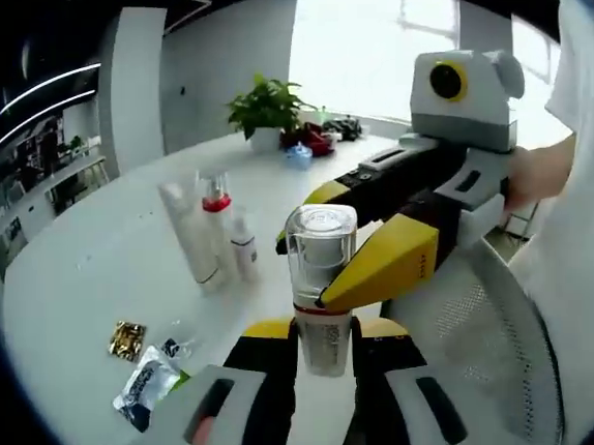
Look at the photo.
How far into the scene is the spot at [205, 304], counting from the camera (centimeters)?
About 29.0 cm.

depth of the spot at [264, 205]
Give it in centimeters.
About 54.6 cm.

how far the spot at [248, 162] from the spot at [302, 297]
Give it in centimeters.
About 84.1 cm.

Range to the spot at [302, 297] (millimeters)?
About 89 mm.

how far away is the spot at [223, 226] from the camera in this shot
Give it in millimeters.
About 295 mm.

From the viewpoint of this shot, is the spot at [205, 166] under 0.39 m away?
No.

